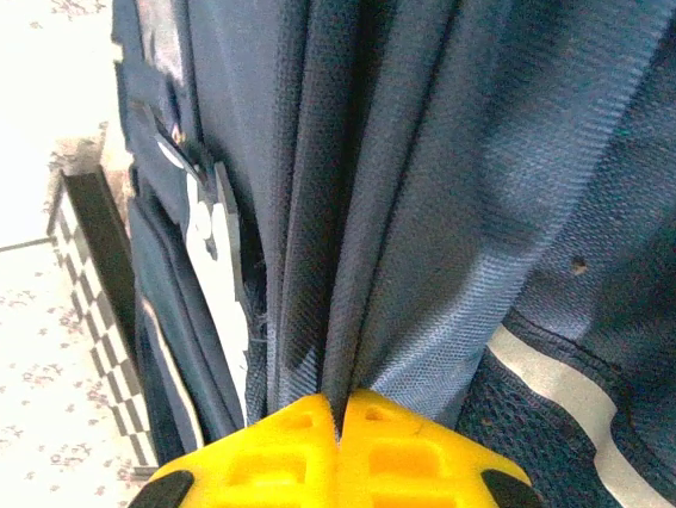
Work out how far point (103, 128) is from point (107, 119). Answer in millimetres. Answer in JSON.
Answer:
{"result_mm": 33}
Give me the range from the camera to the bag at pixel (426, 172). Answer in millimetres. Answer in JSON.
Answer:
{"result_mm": 74}
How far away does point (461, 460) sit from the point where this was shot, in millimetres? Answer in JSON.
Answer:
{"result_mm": 66}
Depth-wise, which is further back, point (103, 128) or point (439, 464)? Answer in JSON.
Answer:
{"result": "point (103, 128)"}
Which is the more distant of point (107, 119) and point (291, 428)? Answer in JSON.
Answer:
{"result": "point (107, 119)"}
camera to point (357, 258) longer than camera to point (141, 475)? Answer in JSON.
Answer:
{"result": false}
